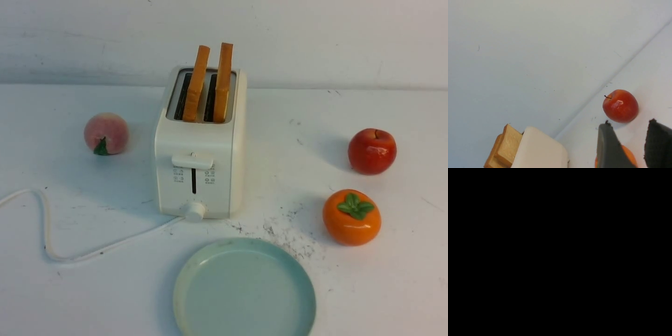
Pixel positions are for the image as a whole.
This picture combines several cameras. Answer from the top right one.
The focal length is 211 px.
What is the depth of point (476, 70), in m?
0.794
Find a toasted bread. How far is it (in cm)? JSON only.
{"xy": [509, 146], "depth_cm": 54.5}
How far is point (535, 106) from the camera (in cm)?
86.3
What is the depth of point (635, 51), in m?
0.758
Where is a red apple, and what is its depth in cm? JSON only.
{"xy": [620, 106], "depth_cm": 50.1}
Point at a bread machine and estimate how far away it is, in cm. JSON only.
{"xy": [539, 149], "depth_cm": 58.4}
